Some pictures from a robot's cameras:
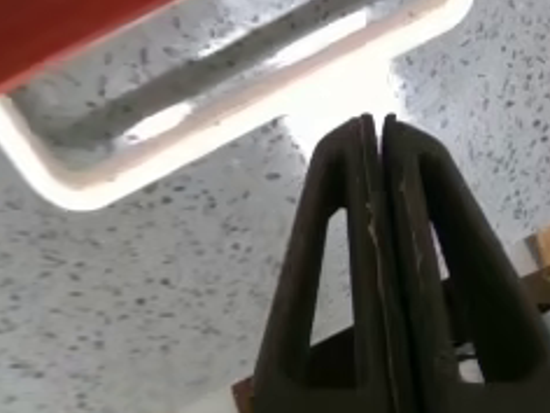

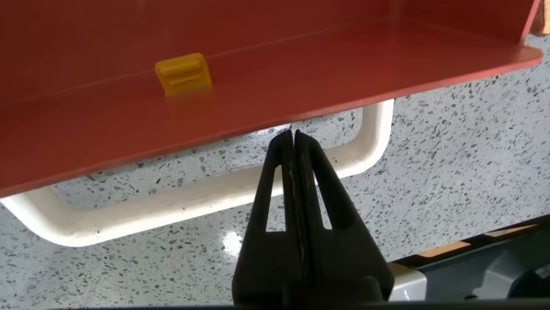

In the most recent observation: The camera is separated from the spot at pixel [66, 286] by eighteen centimetres.
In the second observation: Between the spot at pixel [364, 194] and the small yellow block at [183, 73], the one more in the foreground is the small yellow block at [183, 73].
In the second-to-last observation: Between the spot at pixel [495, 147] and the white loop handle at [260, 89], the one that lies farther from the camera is the spot at pixel [495, 147].
